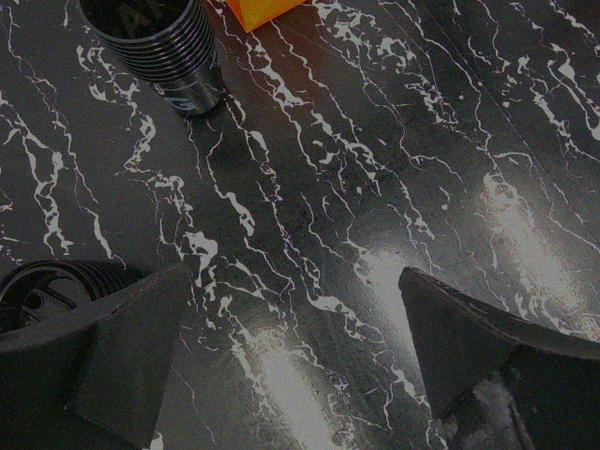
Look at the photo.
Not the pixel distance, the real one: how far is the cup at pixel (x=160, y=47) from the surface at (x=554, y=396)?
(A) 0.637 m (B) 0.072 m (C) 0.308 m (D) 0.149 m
(C)
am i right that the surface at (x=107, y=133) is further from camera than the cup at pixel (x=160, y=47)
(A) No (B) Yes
(B)
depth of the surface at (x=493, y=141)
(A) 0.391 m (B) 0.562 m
(A)
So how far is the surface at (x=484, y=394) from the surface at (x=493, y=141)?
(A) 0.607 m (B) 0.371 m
(B)
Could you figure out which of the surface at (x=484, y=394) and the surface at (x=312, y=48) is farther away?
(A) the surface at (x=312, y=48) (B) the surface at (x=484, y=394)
(A)
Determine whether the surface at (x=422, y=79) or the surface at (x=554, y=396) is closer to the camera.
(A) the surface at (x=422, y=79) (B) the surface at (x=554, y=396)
(B)
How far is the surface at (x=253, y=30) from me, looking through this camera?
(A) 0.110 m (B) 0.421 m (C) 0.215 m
(B)
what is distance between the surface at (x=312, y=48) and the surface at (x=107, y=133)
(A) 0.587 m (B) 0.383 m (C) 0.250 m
(C)
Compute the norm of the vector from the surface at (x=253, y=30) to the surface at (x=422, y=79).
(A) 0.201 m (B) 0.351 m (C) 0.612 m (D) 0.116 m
(A)
